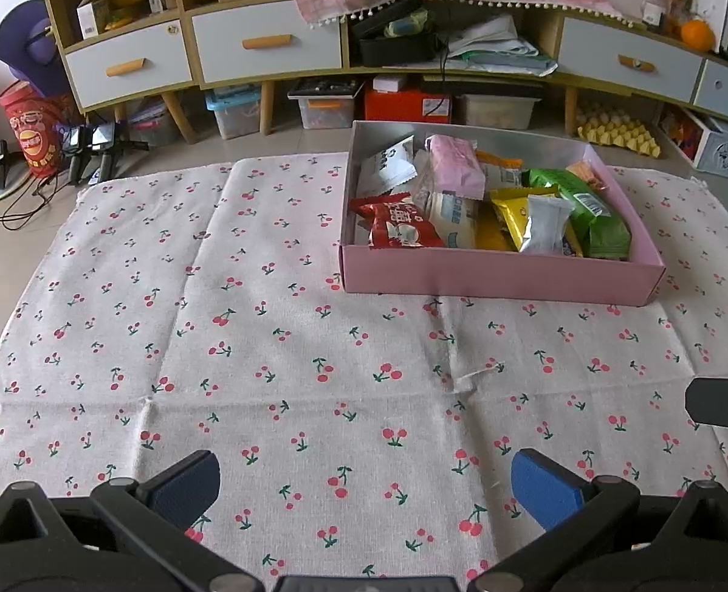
<question>Need depth of point [28, 207] from the camera. Use cm. Round it.</question>
<answer>108cm</answer>
<question>Guess how far the cloth seen at [272, 361] is from the lens. Use cm. Round it.</question>
<answer>29cm</answer>
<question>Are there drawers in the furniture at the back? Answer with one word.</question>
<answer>Yes</answer>
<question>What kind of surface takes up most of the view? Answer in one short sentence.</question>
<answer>It is a table covered with a pale cloth printed with small red cherries.</answer>
<question>please estimate depth for point [134, 170]
Use cm. Round it.</question>
<answer>113cm</answer>
<question>Depth-wise, point [288, 12] or point [143, 179]: which comes first?</question>
<answer>point [143, 179]</answer>
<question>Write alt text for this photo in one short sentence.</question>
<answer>A pink box full of colourful snack packets sits on a table in front of a robot gripper.</answer>
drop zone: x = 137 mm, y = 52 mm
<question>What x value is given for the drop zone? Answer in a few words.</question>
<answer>137 mm</answer>
